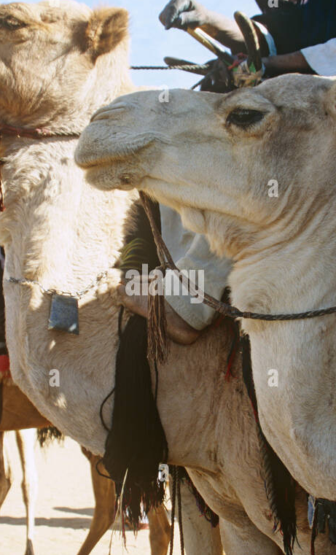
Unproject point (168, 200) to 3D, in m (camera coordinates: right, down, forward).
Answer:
(0.00, -0.24, 2.43)

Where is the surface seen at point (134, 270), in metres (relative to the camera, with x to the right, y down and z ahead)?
(-0.14, -0.03, 3.22)

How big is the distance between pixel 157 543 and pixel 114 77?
11.4 ft

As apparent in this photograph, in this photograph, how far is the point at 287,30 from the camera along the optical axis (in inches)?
162

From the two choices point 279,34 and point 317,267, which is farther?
point 279,34

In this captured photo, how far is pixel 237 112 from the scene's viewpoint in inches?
92.9

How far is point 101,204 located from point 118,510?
1.29m

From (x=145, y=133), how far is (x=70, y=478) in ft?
42.9

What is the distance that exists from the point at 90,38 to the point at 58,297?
1.19 m

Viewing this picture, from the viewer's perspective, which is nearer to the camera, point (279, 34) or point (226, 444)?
point (226, 444)

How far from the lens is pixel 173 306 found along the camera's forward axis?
9.72 feet

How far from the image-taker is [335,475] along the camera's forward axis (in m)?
2.15

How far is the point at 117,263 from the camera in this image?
10.7 feet

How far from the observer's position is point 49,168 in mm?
3245

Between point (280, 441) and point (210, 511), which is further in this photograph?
point (210, 511)

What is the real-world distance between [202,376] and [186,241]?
701 millimetres

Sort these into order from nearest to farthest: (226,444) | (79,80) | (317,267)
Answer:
(317,267)
(226,444)
(79,80)

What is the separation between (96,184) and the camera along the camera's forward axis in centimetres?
247

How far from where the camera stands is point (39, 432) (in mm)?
7034

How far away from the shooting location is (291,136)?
2332mm

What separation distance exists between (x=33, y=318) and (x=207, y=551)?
57.4 inches

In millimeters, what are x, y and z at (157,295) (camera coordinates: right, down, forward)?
(-40, 71, 2977)

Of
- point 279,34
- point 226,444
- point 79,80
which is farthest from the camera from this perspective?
point 279,34
